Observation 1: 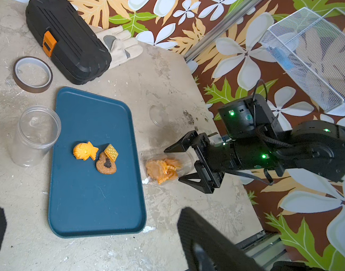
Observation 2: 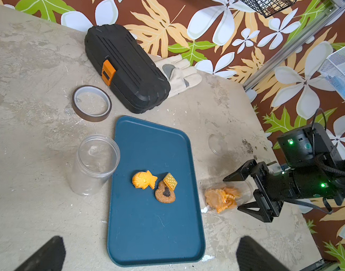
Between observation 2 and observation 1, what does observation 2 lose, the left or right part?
Right.

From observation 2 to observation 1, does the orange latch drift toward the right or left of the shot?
Left.

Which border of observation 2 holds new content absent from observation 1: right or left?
Left.

